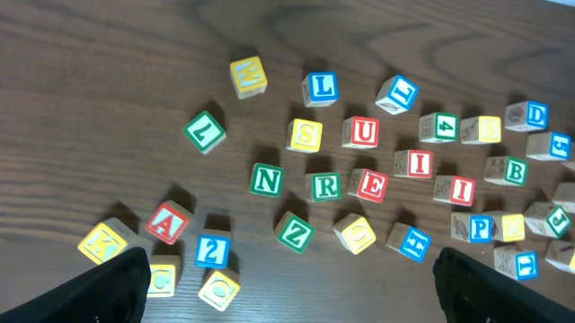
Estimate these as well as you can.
My fingers need to get to the block located at (x=400, y=90). Left or right, up or down, forward or back, by how much each? Answer in m. Round it. Format: JSON Count right and up and forward as positive. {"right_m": 0.12, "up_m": 0.00, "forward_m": 0.25}
Robot, how far forward along the approach axis is the yellow-faced cube located at (x=304, y=129) from your fingertips? Answer in m. Round it. Format: JSON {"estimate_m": 0.21}
Is the yellow-faced cube located at (x=304, y=129) on the gripper's line, within 0.02 metres? Format: JSON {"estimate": false}
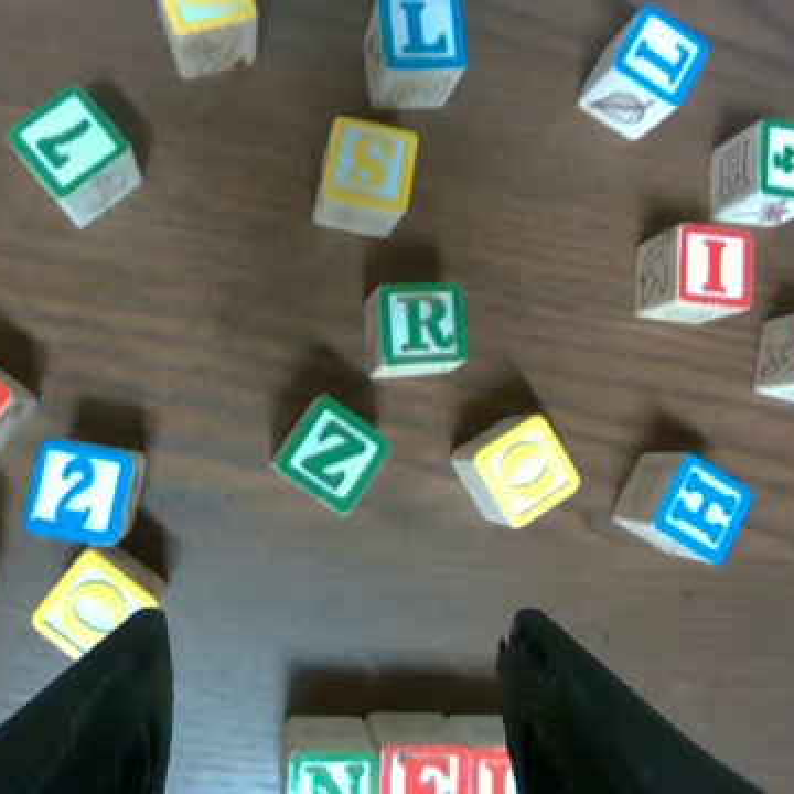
My fingers need to get to the yellow-faced cube located at (x=367, y=168). Left or right, up or down, forward or back, by how much each? Answer in m. Round it. Format: JSON Positive means right and up and forward. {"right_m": 0.01, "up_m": 0.03, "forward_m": 0.19}
